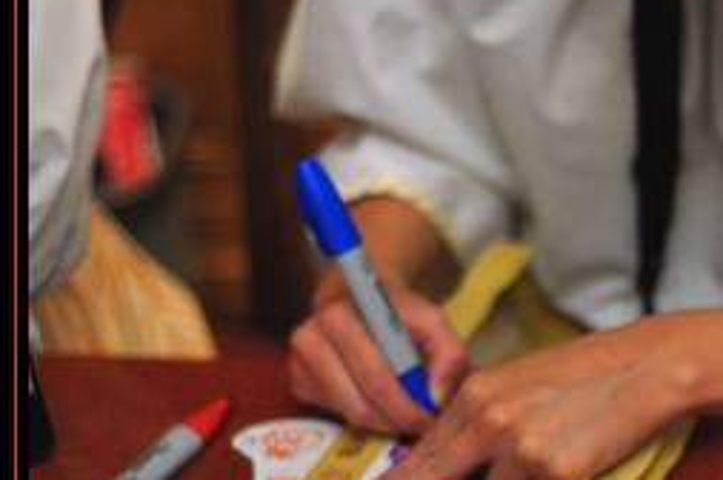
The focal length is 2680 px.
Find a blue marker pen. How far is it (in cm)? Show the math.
Position in the image: (358, 275)
Edges: (301, 161), (430, 410)
Span in the image = sqrt((430 - 301)^2 + (410 - 161)^2) = 280 px
Physical span ≈ 12.8 cm
Depth = focal length * physical span / span in the image = 2680 * 12.8 / 280 = 122.5 cm
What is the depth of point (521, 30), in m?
1.344
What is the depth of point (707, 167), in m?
1.383
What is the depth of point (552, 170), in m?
1.385
